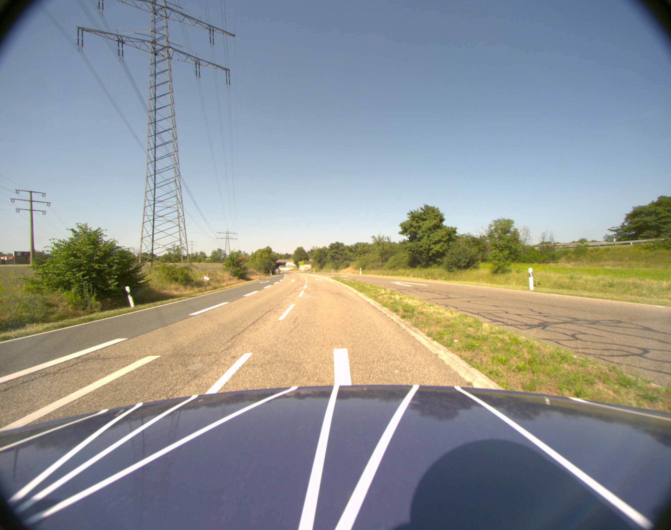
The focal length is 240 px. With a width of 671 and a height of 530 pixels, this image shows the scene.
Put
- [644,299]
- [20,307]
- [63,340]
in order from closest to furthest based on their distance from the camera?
1. [63,340]
2. [20,307]
3. [644,299]

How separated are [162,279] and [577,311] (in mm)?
24847

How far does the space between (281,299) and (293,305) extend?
256 centimetres

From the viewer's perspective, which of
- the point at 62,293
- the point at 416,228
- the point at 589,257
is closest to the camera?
the point at 62,293

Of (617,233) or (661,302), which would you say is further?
(617,233)

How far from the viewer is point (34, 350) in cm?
555

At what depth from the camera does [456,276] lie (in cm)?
2352

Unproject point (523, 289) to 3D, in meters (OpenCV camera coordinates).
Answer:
(10.71, 1.28, 13.53)

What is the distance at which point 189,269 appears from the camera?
70.7ft

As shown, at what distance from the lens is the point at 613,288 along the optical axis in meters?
11.1

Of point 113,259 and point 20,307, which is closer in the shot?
point 20,307

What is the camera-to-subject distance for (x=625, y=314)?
706 cm

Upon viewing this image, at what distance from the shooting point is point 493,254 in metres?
18.9

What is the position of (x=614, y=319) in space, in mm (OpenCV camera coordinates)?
(7754, 1451, 6577)

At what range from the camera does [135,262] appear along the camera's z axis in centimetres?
1351

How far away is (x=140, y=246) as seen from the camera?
130 ft

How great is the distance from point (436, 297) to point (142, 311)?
13892mm

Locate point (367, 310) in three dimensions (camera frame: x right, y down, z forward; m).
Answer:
(1.17, 1.61, 8.95)

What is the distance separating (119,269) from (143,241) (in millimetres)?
35894

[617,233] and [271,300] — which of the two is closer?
[271,300]

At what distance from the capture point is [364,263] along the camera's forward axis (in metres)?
48.3

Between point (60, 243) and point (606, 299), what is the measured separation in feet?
80.8

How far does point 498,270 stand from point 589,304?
417 inches
